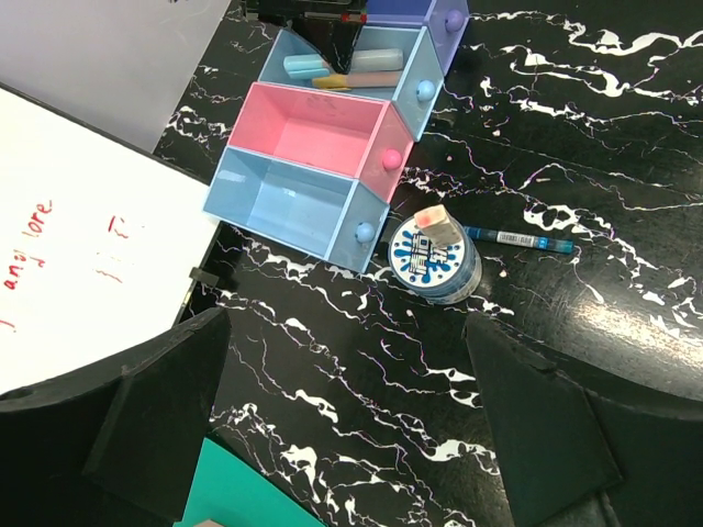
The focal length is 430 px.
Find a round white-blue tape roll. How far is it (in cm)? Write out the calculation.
Pixel: (443, 275)
Edges: (389, 259), (480, 264)
Apparent span = √((480 − 389)² + (264 − 259)²) = 91 px
True span ≈ 7.4 cm
Depth = focal length × true span / apparent span = 430 × 7.4 / 91 = 35.0 cm
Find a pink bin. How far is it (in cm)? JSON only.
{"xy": [355, 137], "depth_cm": 46.3}
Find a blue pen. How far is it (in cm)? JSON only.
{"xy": [523, 240], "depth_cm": 36.3}
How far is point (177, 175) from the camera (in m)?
0.467
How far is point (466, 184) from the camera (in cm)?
40.5
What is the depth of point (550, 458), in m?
0.088
